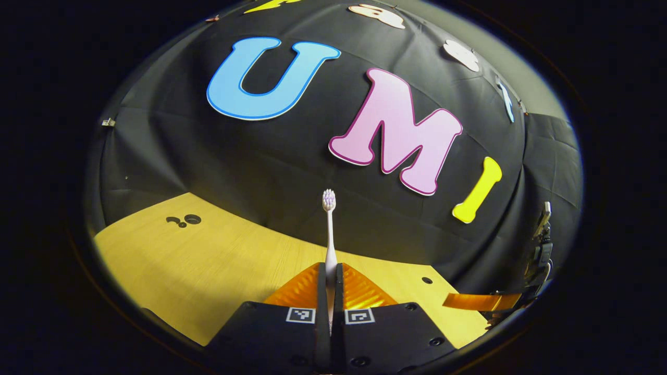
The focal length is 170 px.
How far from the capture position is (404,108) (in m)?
0.338

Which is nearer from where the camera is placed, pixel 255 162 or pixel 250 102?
pixel 250 102

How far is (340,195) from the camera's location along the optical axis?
1.437ft

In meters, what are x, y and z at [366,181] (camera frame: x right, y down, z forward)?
(0.088, -0.030, 0.421)

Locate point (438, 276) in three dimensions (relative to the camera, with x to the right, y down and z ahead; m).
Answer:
(0.446, 0.405, 0.510)

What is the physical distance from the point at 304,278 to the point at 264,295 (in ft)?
0.818

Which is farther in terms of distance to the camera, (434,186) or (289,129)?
(434,186)

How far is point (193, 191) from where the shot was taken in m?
0.437

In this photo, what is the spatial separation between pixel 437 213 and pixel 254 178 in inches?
22.48

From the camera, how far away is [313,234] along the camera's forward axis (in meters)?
0.504

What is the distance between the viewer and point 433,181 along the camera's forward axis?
16.65 inches

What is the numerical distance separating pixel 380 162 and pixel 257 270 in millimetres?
415

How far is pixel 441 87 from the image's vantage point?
0.310 meters

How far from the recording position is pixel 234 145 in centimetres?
36.7

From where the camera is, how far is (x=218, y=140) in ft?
1.163

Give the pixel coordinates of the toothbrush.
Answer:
(328, 229)

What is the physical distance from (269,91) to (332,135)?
0.651 feet

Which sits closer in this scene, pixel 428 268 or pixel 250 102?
pixel 250 102
